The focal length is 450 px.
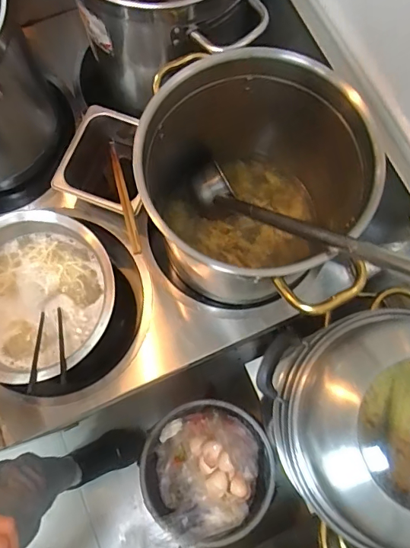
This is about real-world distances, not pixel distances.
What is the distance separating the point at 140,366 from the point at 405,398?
436 millimetres

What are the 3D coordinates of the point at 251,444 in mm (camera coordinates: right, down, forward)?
(103, 380, 1020)

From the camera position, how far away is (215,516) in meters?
0.91

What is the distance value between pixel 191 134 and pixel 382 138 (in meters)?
0.31

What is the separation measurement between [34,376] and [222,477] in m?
0.49

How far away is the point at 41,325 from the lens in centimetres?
74.6

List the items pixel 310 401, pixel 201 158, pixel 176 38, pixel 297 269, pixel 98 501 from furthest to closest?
pixel 98 501 > pixel 201 158 > pixel 176 38 > pixel 310 401 > pixel 297 269

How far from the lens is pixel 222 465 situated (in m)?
0.95

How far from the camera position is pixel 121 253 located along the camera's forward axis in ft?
2.89

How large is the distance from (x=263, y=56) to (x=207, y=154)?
25.2 cm

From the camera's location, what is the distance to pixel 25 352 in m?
0.73

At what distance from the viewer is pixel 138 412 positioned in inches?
48.48

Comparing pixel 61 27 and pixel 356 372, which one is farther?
pixel 61 27

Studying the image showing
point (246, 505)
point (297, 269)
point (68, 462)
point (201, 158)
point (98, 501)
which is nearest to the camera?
point (297, 269)

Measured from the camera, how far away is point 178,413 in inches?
37.51

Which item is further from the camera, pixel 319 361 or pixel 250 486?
pixel 250 486

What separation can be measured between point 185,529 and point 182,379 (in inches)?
16.68

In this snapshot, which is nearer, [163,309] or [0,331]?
[0,331]

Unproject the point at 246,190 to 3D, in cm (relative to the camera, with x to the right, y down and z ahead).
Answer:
(7.8, -15.9, 85.3)

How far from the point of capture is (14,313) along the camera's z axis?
0.75m

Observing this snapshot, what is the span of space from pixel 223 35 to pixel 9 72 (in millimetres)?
339

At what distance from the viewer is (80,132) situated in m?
0.81

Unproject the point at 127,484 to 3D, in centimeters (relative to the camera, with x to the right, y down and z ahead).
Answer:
(-20.6, 55.6, 120.9)
